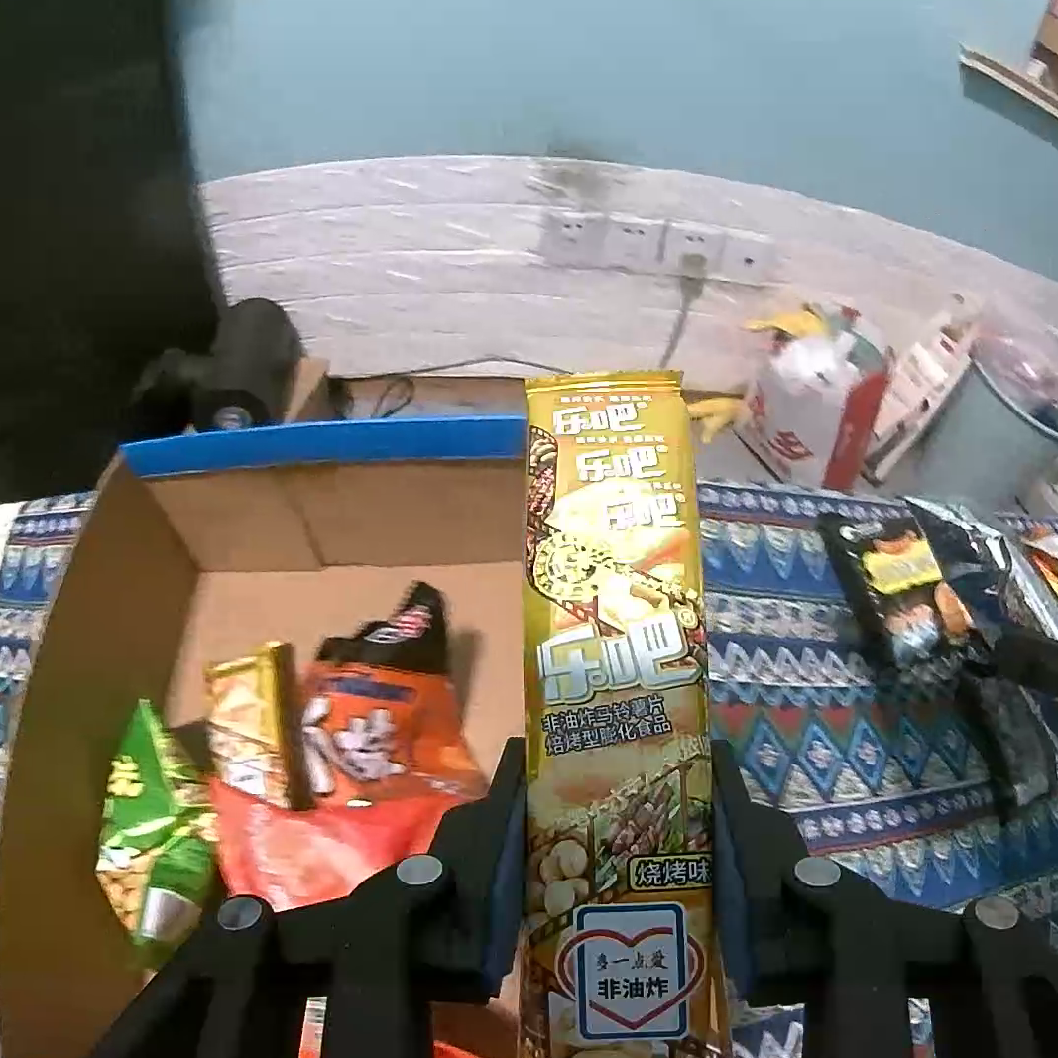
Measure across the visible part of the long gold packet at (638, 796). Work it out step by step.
True span ≈ 3.2 cm
Edges: (528, 796), (711, 796)
Span in the image = 711 - 528 = 183 px
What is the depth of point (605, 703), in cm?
10.8
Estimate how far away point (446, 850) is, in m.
0.085
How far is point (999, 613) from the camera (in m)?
0.188
